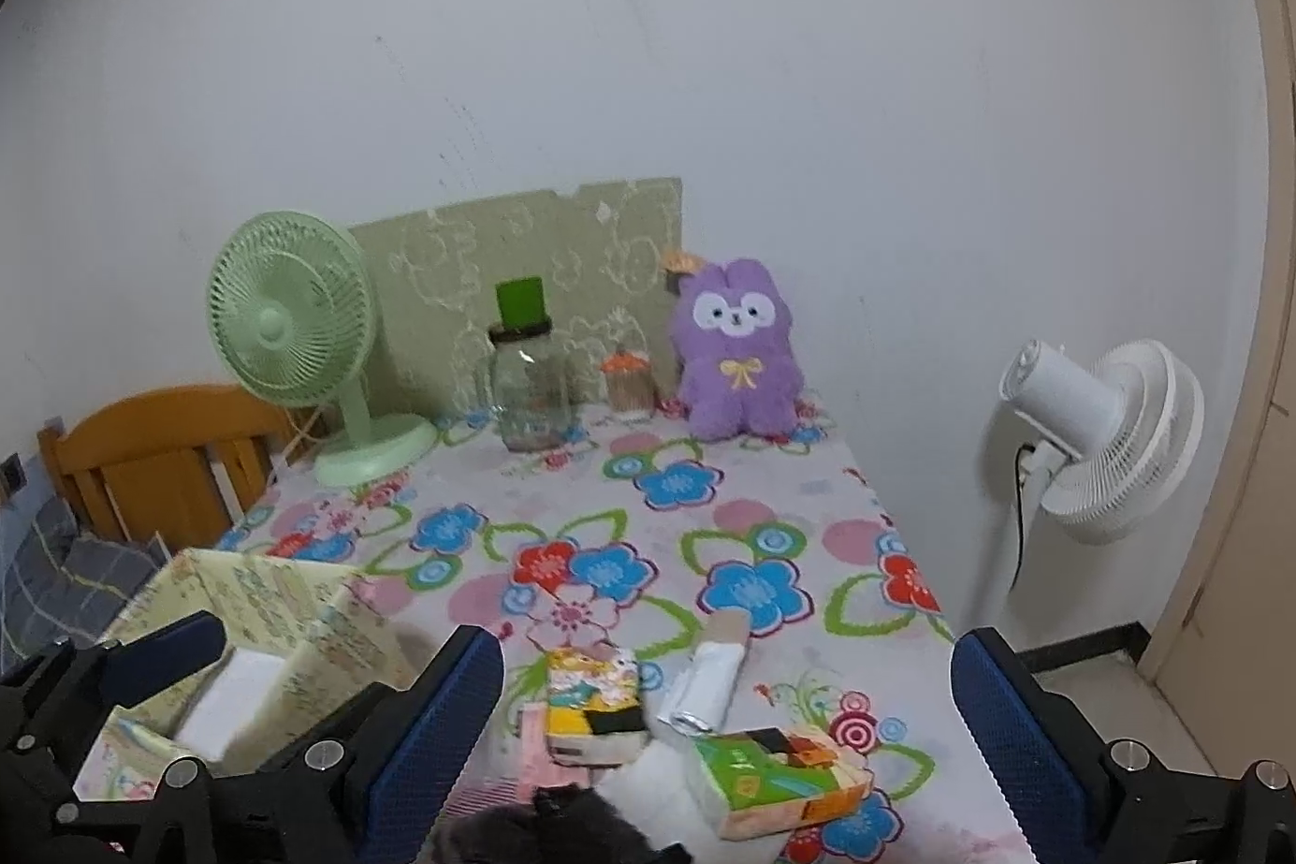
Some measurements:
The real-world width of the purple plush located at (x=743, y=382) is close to 12.0 centimeters.
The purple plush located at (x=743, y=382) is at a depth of 60.1 centimeters.
